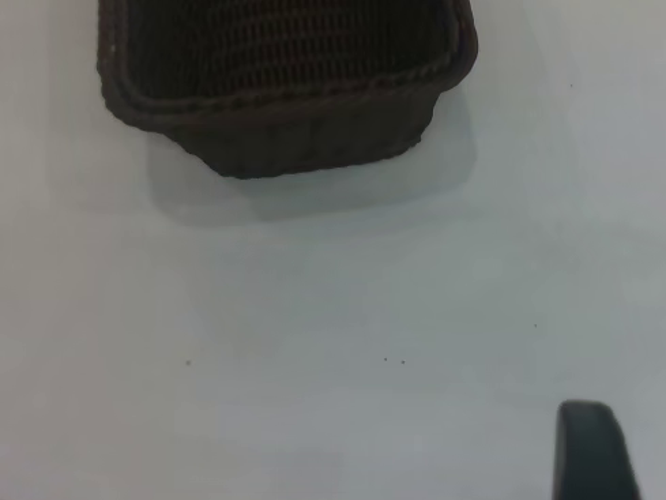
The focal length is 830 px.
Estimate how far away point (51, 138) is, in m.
0.530
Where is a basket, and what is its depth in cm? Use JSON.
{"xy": [293, 51], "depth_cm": 56.9}
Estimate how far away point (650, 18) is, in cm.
60.3
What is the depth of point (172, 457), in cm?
43.1
